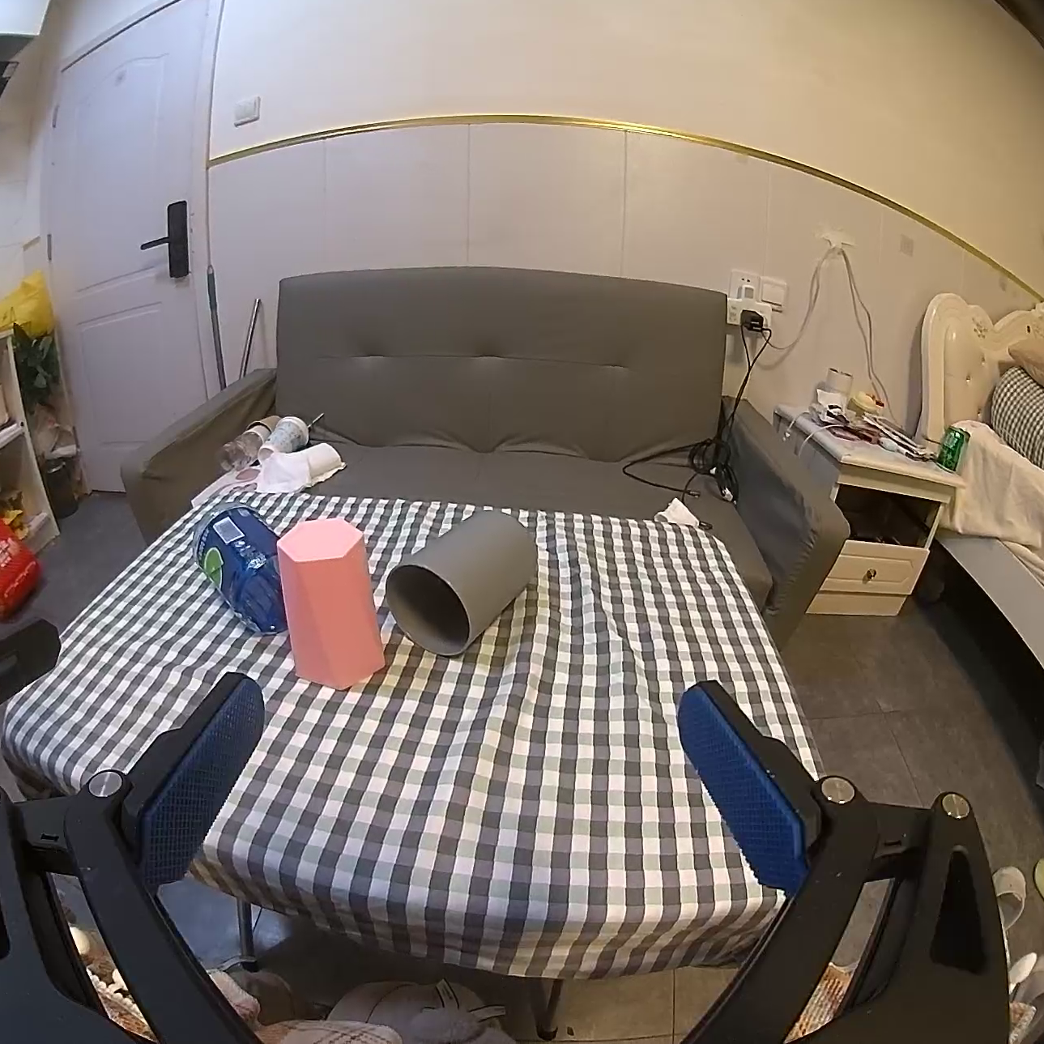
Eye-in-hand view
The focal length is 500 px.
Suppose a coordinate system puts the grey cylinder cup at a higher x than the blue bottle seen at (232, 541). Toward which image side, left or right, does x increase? right
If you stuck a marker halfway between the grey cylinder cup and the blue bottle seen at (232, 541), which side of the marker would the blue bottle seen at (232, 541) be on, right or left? left
